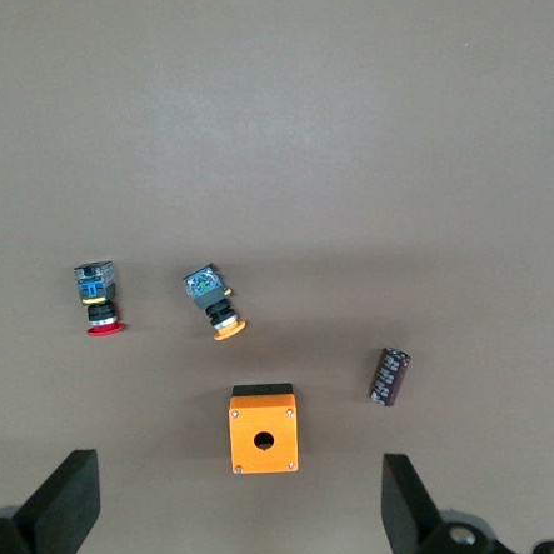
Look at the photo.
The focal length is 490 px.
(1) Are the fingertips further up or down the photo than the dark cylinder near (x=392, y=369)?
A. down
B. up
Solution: A
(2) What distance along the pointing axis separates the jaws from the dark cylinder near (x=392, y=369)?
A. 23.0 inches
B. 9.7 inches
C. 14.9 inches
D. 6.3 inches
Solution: C
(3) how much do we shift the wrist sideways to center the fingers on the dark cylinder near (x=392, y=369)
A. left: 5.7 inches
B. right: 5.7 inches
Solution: B
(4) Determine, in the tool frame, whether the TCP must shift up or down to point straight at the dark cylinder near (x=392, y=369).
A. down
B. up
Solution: A
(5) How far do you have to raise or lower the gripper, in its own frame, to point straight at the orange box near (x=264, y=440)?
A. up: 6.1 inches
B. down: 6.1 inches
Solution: B
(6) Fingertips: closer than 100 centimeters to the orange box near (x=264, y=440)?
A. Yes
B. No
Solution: A
